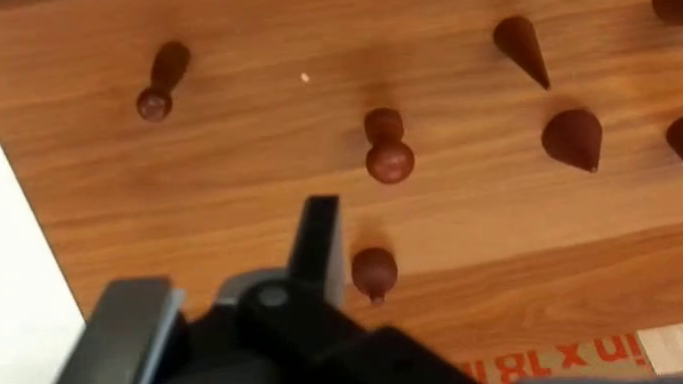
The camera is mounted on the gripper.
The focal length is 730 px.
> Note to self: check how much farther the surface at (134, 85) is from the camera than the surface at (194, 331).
around 32.3 centimeters
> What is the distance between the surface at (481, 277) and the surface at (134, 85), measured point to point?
around 27.2 centimeters
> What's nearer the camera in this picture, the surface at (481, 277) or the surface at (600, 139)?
the surface at (600, 139)
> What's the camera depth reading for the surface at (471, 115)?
around 45.9 centimeters
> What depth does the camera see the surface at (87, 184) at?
around 47.8 centimeters
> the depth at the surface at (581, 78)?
around 44.9 centimeters
